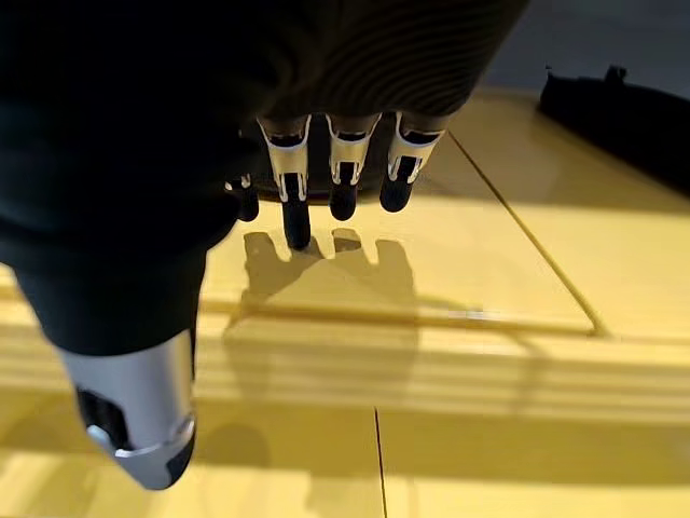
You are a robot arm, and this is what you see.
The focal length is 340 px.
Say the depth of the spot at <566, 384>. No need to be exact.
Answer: approximately 13 centimeters
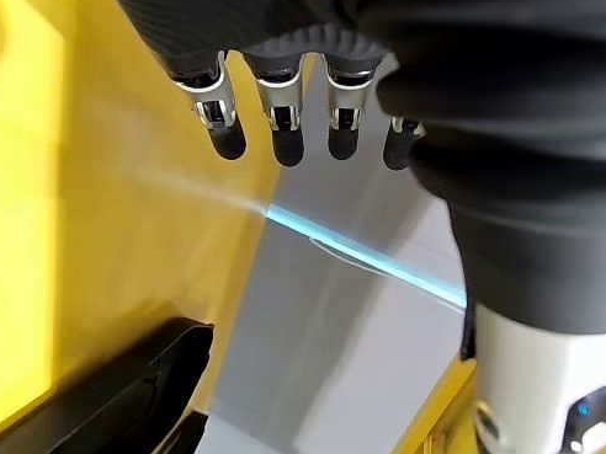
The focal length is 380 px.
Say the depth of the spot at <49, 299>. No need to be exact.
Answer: approximately 22 centimeters
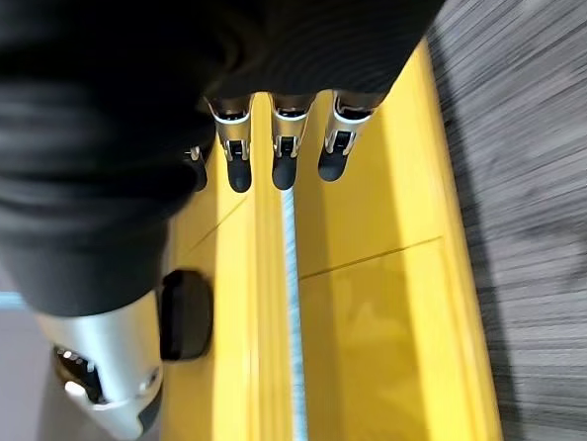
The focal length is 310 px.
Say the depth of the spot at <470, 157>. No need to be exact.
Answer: approximately 57 centimeters
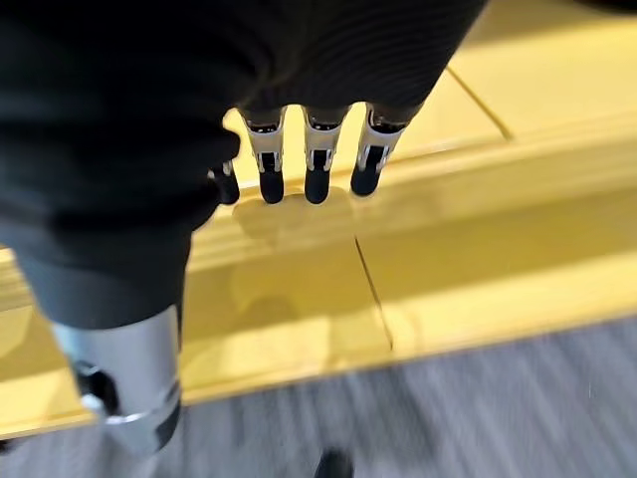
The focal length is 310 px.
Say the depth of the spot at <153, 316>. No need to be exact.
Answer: approximately 7 centimeters
